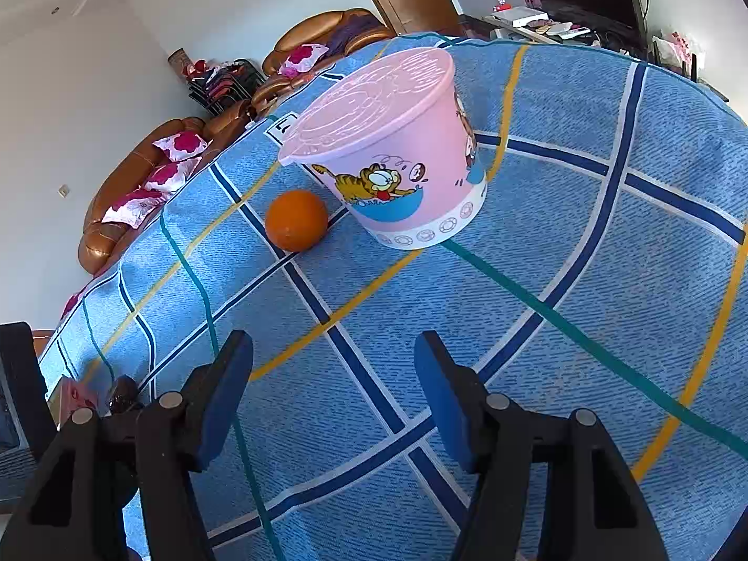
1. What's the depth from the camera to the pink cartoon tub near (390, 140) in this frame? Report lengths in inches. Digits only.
5.0
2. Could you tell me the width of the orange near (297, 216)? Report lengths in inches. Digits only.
1.8
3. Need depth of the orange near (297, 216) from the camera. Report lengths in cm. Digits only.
22.0
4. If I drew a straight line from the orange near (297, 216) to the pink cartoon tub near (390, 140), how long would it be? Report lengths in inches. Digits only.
4.2
